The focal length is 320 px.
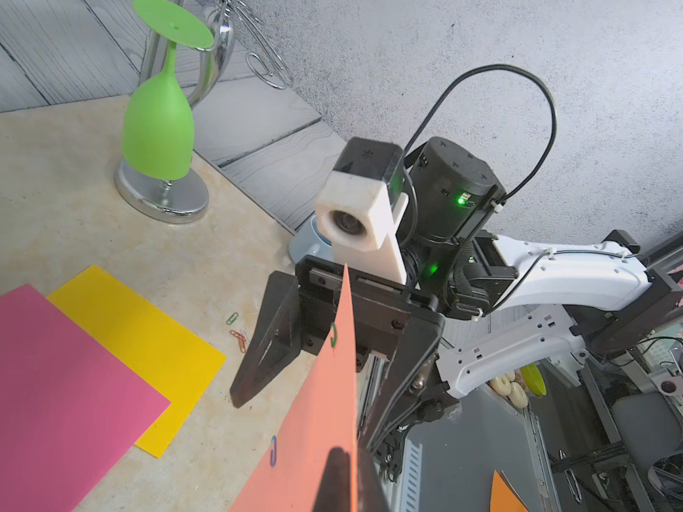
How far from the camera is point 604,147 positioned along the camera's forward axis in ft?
1.946

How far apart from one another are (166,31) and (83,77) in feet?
1.275

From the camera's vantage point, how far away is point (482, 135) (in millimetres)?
631

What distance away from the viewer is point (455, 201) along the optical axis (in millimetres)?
217

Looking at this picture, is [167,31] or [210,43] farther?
[210,43]

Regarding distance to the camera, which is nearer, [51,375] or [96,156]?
[51,375]

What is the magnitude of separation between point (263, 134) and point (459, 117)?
16.17 inches

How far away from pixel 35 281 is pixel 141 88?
0.801ft

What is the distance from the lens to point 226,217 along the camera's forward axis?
24.95 inches

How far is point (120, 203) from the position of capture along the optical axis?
1.663ft

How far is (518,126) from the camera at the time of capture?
0.610 meters

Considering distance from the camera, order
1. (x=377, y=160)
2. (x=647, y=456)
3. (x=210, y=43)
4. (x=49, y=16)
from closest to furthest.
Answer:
(x=377, y=160), (x=210, y=43), (x=49, y=16), (x=647, y=456)

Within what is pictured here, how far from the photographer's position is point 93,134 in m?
0.560

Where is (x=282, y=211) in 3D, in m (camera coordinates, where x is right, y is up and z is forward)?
(-0.143, 0.100, 0.801)

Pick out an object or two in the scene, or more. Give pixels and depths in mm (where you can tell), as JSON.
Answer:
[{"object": "green wire paperclip", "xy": [334, 336]}, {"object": "blue wire paperclip", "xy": [273, 451]}, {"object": "magenta paper sheet", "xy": [8, 386], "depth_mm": 304}]

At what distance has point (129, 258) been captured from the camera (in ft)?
1.511

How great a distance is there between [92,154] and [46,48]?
150mm

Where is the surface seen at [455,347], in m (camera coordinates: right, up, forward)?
(0.177, -0.135, 0.492)
